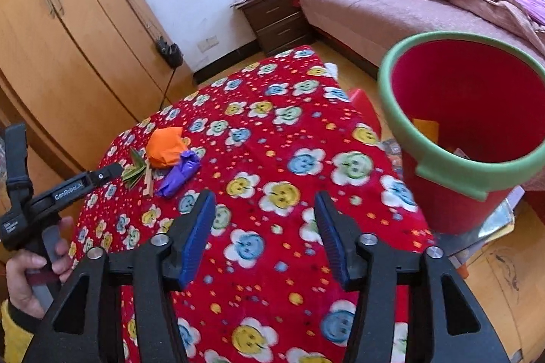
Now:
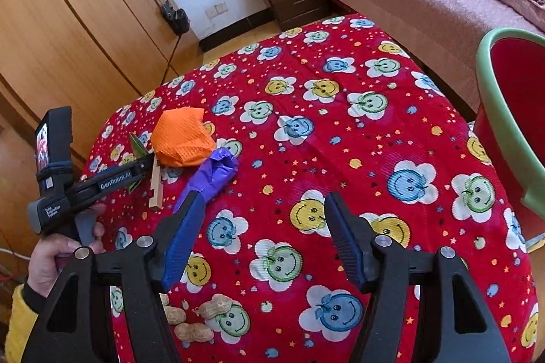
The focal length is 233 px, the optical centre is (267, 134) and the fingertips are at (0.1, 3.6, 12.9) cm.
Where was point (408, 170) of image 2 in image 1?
[305, 154]
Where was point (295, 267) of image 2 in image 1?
[224, 221]
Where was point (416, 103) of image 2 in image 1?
[321, 109]
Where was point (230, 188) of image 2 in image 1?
[195, 176]
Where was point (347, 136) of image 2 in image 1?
[270, 137]
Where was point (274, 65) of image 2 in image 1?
[234, 94]
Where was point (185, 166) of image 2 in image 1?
[168, 165]
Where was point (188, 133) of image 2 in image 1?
[170, 144]
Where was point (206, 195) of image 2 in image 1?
[179, 180]
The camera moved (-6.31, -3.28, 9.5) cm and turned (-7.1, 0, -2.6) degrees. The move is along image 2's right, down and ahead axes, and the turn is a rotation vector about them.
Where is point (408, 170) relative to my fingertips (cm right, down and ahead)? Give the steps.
In image 1: (305, 154)
Lens distortion: too large to triangulate
Estimated depth ≈ 14.3 cm
Right of the camera ≈ 10.1 cm
Down from the camera ≈ 2.6 cm
From the fingertips = (right, down, depth) - fingertips = (10.1, 2.6, 14.3) - (0.1, 3.6, 12.9) = (10.0, -1.0, 1.4) cm
Would closing now pinch that exact spot? no
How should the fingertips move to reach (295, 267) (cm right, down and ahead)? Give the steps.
In image 1: (224, 221)
Lens distortion: too large to triangulate
Estimated depth ≈ 13.5 cm
Right of the camera ≈ 1.9 cm
Down from the camera ≈ 8.8 cm
From the fingertips = (right, down, depth) - fingertips = (1.9, 8.8, 13.5) - (0.1, 3.6, 12.9) = (1.8, 5.2, 0.6) cm
Would closing now pinch that exact spot? no
